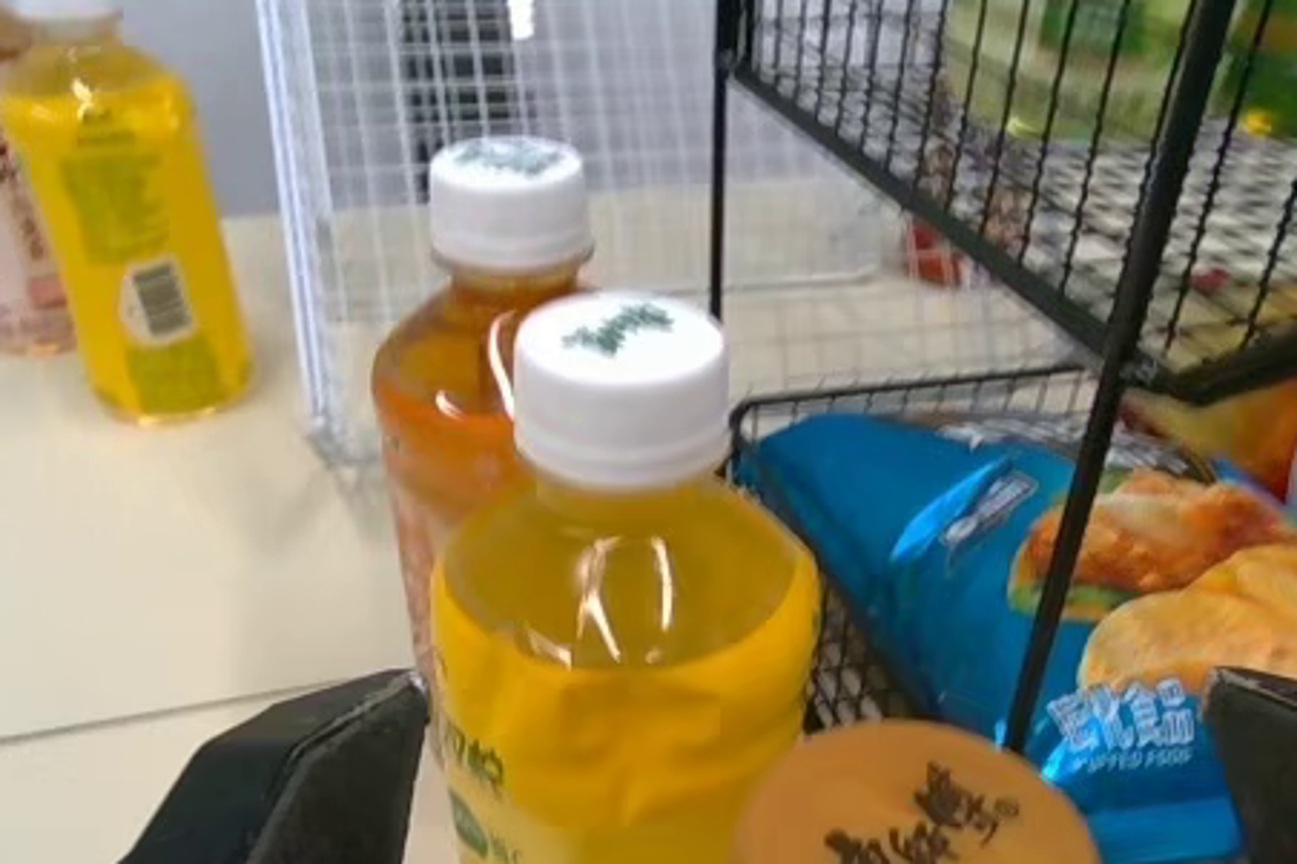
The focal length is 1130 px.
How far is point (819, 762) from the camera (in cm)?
9.1
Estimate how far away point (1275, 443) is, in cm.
30.1
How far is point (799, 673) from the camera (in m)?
0.170
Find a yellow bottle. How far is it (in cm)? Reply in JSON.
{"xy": [98, 121], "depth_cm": 37.0}
